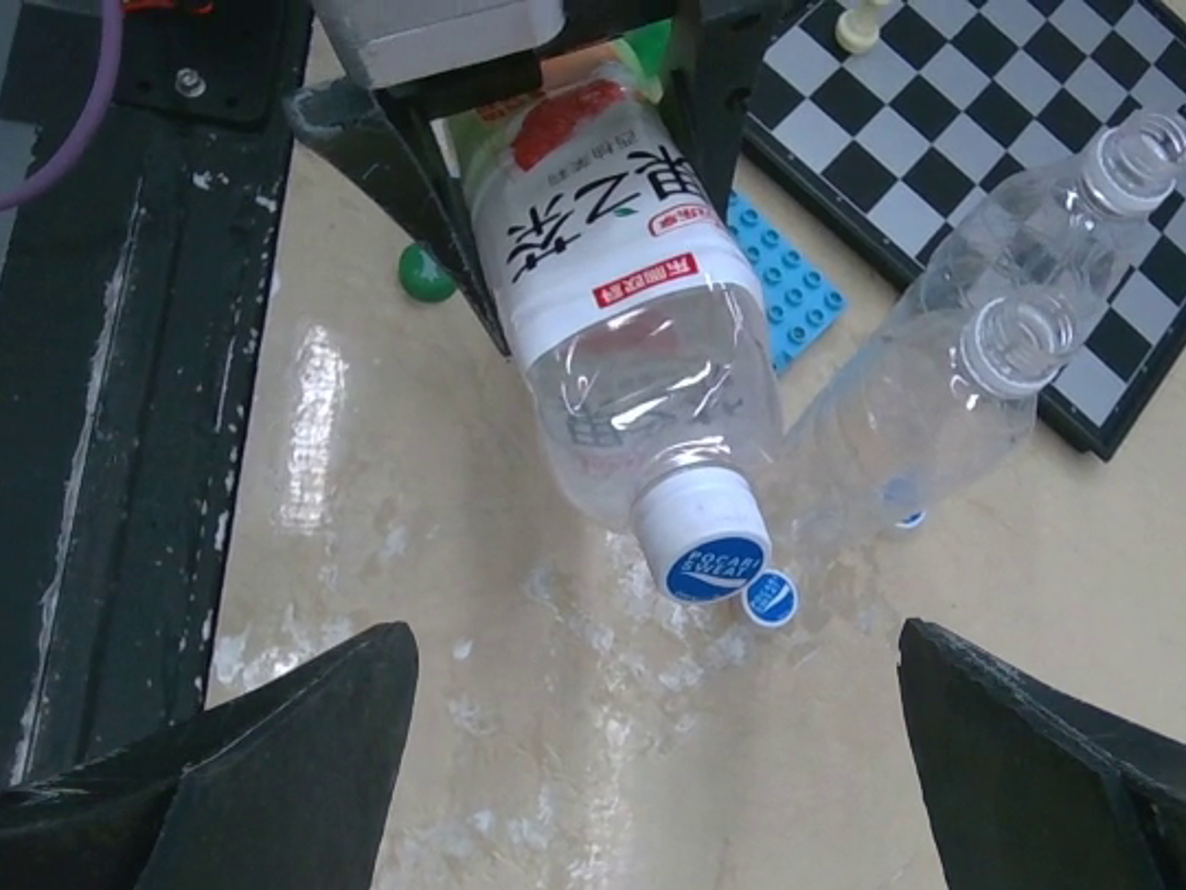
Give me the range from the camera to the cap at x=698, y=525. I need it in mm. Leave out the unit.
199
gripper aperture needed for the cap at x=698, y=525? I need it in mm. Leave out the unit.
28
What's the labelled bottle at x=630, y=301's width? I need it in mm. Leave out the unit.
63
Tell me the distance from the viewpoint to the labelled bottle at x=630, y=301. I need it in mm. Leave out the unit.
213
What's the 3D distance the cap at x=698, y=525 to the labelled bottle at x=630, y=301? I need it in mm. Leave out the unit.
60
